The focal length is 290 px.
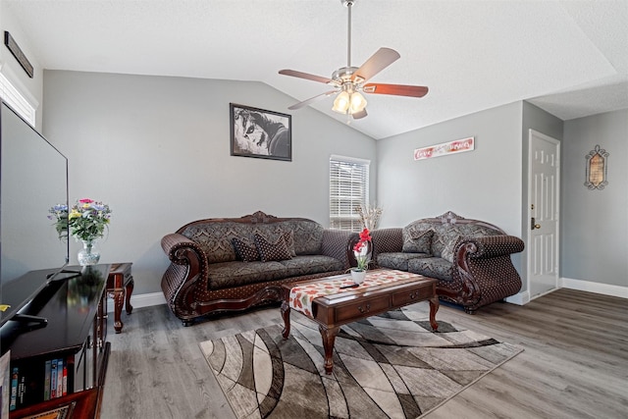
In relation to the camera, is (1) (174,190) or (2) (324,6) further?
(1) (174,190)

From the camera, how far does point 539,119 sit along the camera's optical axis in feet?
12.5

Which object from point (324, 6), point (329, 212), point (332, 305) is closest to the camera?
point (332, 305)

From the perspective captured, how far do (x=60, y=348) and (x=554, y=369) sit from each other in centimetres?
294

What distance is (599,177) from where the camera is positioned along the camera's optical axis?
3957 millimetres

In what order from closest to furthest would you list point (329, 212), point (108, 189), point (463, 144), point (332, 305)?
point (332, 305) → point (108, 189) → point (463, 144) → point (329, 212)

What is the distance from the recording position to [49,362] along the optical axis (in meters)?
1.17

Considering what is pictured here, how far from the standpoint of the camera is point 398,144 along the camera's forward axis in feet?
16.8

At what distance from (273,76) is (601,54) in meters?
3.49

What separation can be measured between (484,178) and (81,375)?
4427 mm

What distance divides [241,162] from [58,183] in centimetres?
219

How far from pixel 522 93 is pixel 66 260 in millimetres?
4875

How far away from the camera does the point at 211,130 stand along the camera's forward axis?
381cm

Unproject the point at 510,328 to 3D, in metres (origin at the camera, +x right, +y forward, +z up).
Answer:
(1.92, 2.80, -1.16)

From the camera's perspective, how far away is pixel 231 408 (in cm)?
167

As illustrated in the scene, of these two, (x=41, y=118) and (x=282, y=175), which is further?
(x=282, y=175)

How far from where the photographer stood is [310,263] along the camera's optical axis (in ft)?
11.7

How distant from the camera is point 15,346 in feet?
3.64

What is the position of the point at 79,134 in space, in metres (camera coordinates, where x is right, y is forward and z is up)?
(-2.54, 3.11, 0.81)

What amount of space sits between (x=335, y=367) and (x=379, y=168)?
4083 mm

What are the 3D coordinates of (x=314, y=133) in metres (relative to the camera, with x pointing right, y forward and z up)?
(0.01, 4.72, 1.24)

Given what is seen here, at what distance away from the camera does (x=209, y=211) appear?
380cm
